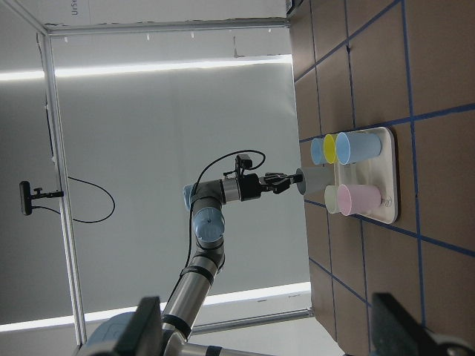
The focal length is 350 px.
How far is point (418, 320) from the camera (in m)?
0.73
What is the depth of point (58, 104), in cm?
129.0
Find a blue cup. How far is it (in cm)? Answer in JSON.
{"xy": [355, 146], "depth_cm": 78.7}
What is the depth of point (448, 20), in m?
0.57
